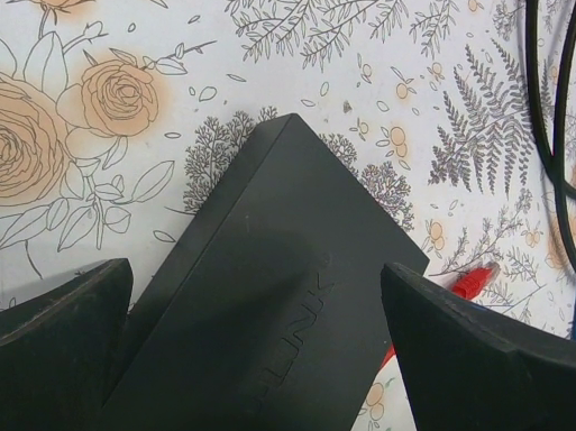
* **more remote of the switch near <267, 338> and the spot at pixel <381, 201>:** the spot at pixel <381, 201>
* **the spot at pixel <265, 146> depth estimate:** 15.8 centimetres
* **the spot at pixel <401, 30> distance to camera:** 23.3 centimetres
